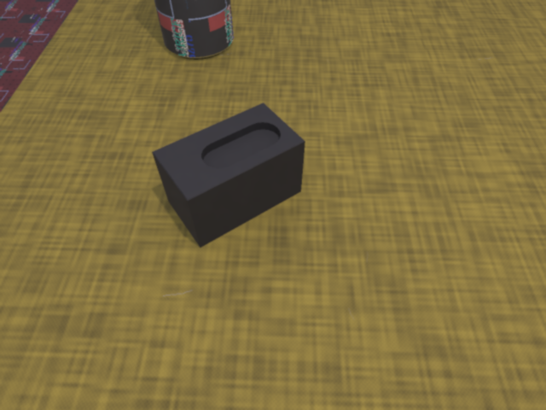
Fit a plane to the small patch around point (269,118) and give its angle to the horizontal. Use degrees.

Roughly 1 deg.

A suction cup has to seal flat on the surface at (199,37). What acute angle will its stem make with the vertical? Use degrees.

Roughly 90 deg.

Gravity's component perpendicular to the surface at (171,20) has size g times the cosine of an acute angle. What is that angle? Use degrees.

Roughly 90 deg.

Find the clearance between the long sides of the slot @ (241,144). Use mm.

Roughly 22 mm.

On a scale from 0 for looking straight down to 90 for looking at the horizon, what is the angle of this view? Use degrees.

Roughly 38 deg.

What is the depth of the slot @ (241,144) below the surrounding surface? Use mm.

Roughly 6 mm.

